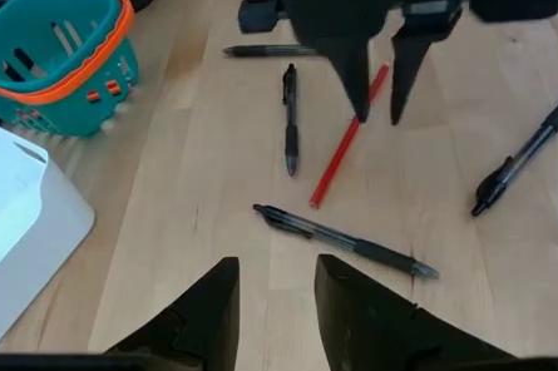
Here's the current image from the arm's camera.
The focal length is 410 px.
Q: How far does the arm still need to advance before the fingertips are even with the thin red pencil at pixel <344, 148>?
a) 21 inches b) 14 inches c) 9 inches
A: c
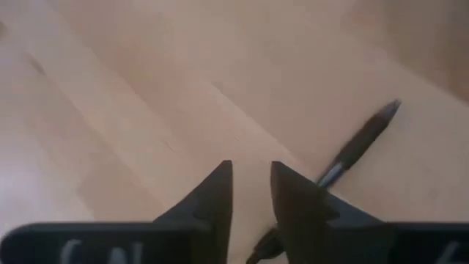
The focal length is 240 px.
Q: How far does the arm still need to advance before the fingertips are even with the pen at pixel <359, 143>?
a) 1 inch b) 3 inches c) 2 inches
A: c
